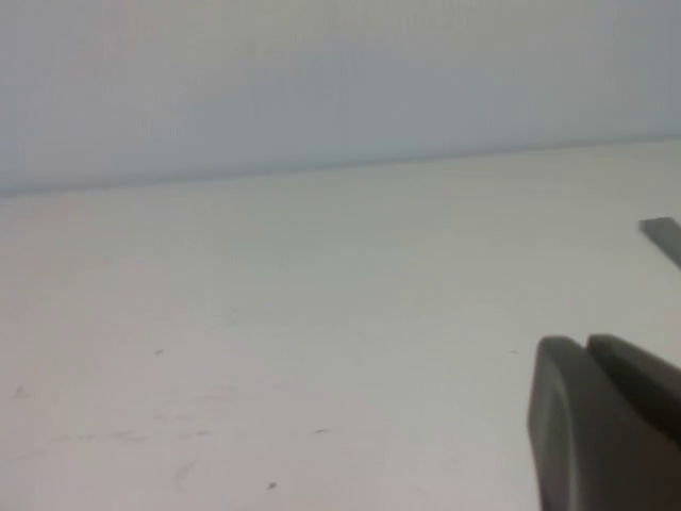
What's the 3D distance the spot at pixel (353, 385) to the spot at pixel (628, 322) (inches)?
It's about 8.2 inches.
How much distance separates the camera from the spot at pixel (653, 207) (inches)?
24.7 inches.
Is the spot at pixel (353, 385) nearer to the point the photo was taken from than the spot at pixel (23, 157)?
Yes
